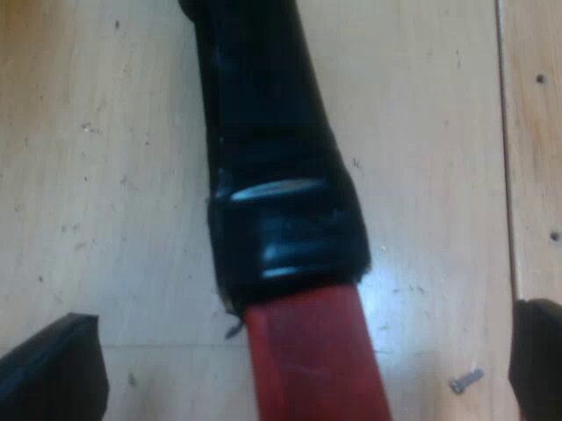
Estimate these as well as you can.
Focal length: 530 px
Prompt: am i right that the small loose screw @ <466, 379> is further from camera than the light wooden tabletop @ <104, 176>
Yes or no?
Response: No.

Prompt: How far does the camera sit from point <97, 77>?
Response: 24.4 centimeters.

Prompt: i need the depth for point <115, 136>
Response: 23.5 centimeters.

